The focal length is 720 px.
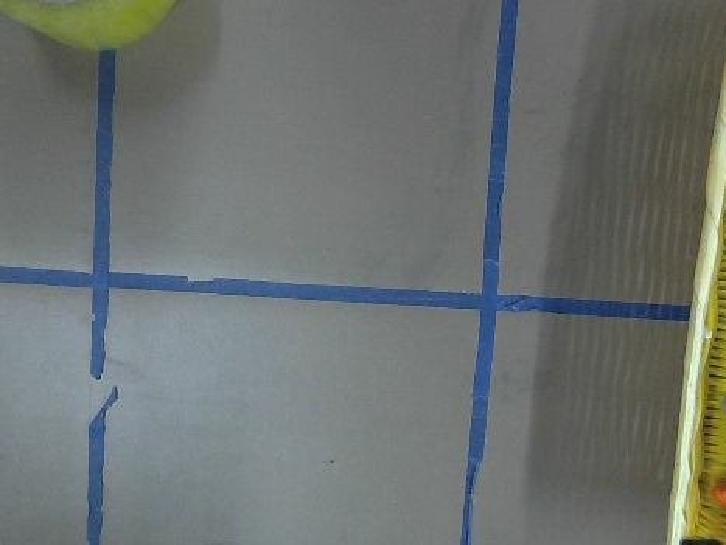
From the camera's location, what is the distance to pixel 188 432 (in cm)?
46.3

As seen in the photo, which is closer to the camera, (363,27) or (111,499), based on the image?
(363,27)

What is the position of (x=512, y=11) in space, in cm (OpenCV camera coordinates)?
(9.0, -15.7, 43.5)

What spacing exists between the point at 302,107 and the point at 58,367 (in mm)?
225

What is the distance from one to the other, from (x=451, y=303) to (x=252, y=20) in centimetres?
21.0

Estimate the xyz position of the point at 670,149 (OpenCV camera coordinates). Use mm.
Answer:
(188, -75, 436)

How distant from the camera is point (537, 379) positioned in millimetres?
449

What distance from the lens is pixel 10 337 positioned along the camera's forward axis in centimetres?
46.7

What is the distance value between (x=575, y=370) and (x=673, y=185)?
0.129m

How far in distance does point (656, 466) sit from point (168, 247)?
339 mm

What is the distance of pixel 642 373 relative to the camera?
0.445m

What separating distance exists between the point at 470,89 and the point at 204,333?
8.79 inches

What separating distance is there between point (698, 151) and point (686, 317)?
0.103 m

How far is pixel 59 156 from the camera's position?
45.8 cm

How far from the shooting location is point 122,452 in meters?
0.467

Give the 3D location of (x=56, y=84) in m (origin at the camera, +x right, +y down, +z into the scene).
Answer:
(-0.187, -0.115, 0.455)

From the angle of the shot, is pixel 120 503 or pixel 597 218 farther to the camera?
pixel 120 503

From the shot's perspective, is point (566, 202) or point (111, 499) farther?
point (111, 499)

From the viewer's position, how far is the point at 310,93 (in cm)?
44.5

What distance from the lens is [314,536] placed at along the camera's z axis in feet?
1.519

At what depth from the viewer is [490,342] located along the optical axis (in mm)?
449
